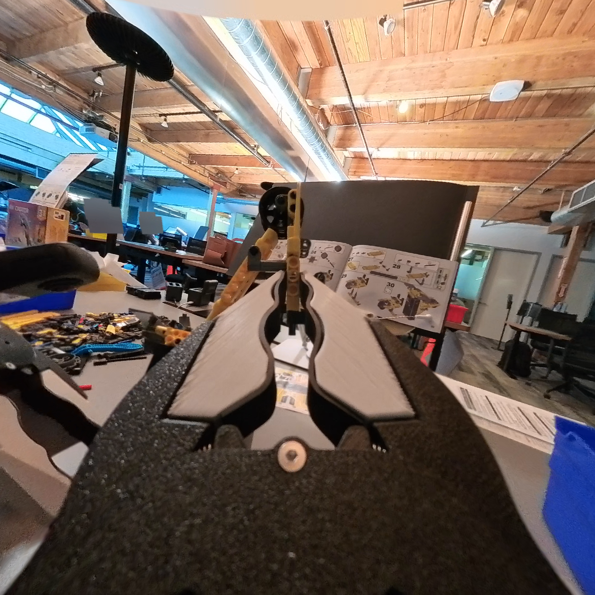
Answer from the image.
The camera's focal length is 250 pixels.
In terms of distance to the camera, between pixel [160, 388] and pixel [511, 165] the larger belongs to pixel [511, 165].
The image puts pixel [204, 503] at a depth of 0.05 m.
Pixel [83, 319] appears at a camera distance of 0.51 m.
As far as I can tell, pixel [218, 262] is 2.39 m from the camera.
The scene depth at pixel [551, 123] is 3.25 m.
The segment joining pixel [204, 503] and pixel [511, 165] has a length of 6.15 m.
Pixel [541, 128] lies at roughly 3.29 m from the camera.
